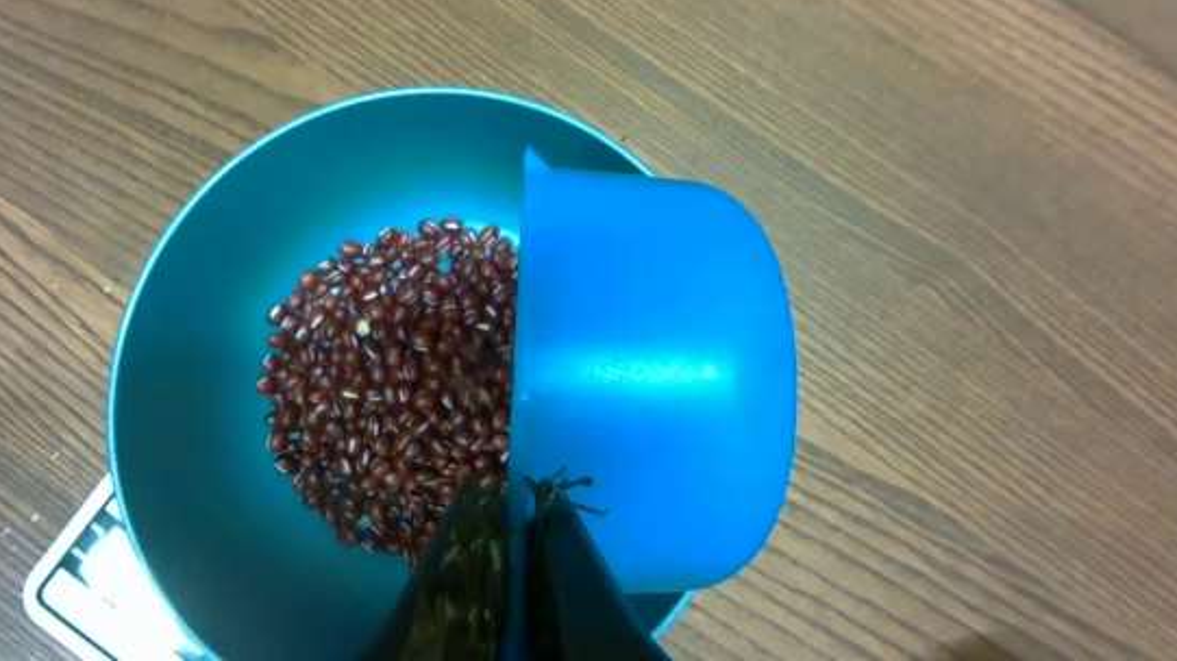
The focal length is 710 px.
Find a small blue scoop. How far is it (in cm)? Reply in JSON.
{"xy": [653, 403], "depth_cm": 10.5}
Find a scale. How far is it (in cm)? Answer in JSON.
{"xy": [92, 603], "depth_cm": 24.4}
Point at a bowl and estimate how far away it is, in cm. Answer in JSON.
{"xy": [401, 157], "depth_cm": 22.4}
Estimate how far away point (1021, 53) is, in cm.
34.4
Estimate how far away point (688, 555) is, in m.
0.110
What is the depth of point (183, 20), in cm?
30.3
